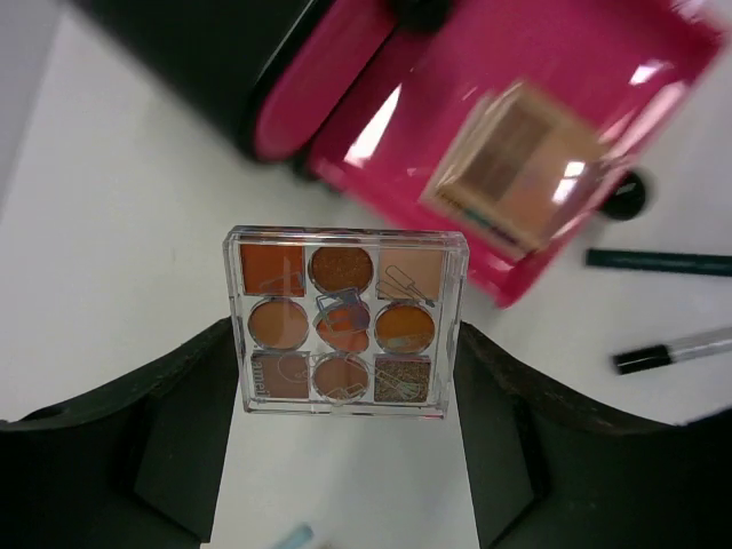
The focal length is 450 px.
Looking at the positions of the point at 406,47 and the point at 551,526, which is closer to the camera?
the point at 551,526

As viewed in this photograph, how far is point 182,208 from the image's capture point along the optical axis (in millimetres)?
388

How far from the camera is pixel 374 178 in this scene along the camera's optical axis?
0.880ft

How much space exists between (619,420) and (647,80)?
25.0 cm

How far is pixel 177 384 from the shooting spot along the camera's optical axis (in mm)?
96

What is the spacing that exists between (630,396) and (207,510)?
0.975 ft

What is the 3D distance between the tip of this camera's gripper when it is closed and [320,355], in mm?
14

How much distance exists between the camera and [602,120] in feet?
0.830

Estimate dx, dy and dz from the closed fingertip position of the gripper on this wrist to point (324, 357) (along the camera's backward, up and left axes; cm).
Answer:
(-0.4, -1.0, 0.9)

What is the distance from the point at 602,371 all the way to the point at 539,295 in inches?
2.66

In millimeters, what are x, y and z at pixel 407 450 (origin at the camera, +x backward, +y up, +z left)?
(-350, -137, -29)

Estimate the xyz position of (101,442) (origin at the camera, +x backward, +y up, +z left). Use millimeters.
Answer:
(-69, -26, 42)

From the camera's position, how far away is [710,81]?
11.32 inches

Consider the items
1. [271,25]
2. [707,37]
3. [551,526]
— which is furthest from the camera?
[707,37]

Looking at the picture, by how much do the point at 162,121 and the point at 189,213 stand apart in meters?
0.084

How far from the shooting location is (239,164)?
372 millimetres

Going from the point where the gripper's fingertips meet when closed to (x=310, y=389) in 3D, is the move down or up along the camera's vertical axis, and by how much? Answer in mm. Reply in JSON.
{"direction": "down", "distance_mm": 23}

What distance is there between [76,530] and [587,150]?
262 millimetres

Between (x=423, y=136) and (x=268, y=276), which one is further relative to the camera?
(x=423, y=136)

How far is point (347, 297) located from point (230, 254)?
0.038 m

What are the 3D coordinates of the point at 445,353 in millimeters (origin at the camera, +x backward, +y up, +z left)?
(-152, -27, -26)

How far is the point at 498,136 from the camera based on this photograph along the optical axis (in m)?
0.248

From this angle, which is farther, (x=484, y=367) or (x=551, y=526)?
(x=484, y=367)

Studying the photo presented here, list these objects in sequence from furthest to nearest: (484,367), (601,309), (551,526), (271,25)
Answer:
(601,309)
(271,25)
(484,367)
(551,526)

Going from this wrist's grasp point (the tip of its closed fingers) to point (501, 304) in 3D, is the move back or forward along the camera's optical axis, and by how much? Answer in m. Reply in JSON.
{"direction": "forward", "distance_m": 0.102}

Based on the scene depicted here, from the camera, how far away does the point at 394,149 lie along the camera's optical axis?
0.873 feet

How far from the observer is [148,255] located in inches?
15.70
